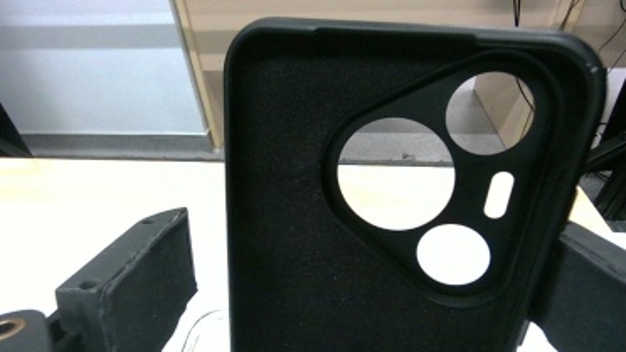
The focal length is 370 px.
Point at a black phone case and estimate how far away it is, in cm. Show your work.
Location: (381, 236)
Endpoints: (228, 211), (567, 211)
Apparent size = 567 - 228 = 339 px
True size ~ 6.7 cm
Distance = focal length * true size / apparent size = 370 * 6.7 / 339 = 7.3 cm
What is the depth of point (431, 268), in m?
0.226
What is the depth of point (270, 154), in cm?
7.1
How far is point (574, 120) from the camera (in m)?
0.062
